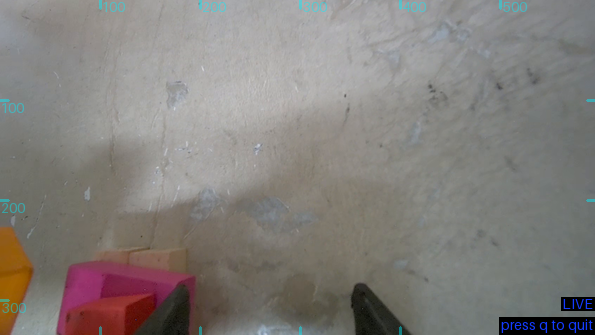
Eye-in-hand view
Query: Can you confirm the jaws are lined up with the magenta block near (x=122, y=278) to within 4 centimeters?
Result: nope
